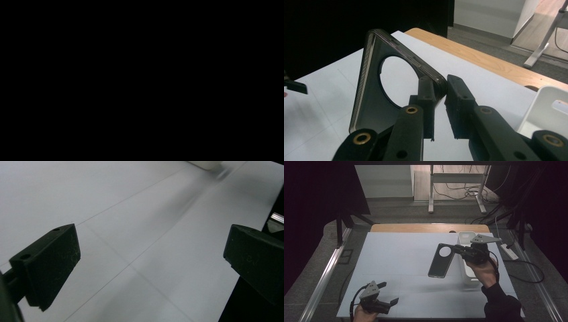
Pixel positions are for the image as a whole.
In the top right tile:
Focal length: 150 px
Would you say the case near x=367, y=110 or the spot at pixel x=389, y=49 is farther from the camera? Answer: Farther: the case near x=367, y=110
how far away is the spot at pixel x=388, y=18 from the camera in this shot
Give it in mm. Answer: Looks like 1216 millimeters.
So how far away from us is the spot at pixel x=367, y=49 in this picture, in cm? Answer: 12.5 centimeters from the camera.
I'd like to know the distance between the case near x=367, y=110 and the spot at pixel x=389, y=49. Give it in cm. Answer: The distance is about 9.1 centimeters.
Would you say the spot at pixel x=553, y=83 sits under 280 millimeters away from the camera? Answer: no
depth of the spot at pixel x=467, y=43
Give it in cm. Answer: Roughly 172.1 centimeters.
